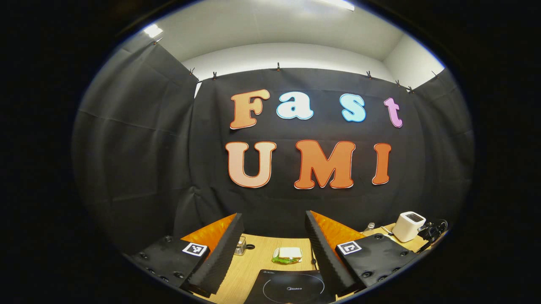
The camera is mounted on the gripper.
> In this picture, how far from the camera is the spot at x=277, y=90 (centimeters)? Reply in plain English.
Maybe 70.4 centimetres.
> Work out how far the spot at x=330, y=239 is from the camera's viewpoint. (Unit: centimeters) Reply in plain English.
Somewhere near 7.9 centimetres.
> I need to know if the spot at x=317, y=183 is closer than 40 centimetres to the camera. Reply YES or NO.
NO
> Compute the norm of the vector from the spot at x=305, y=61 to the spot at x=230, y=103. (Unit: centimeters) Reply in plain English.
66.0 centimetres
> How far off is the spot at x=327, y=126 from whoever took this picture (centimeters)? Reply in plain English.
64.2 centimetres from the camera.
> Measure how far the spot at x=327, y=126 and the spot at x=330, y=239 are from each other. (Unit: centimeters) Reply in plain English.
I'd say 65.7 centimetres.
